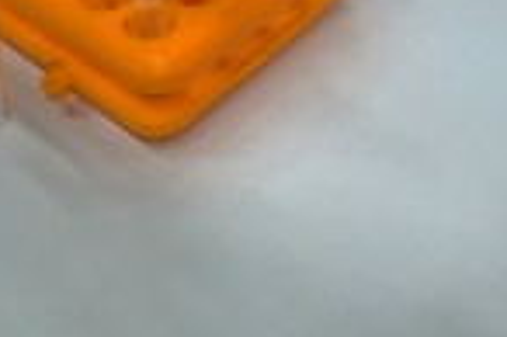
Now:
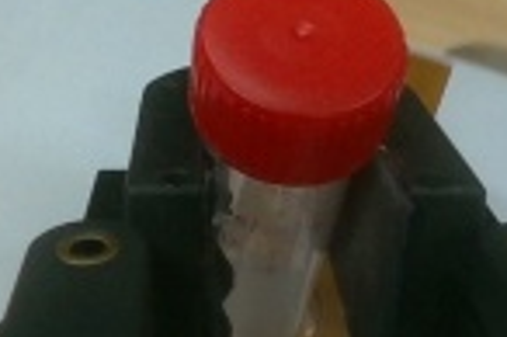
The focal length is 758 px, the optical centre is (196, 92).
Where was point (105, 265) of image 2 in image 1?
on the gripper
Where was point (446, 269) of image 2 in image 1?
on the gripper
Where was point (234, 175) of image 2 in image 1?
out of view
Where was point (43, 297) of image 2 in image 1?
on the gripper
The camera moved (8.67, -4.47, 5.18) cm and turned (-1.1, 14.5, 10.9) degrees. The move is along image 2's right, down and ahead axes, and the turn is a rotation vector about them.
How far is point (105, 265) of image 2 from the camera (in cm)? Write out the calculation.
In image 1: it moves with the camera, so can't triangulate
Depth ≈ 6.8 cm
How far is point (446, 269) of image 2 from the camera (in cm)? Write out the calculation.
In image 1: it moves with the camera, so can't triangulate
Depth ≈ 7.5 cm
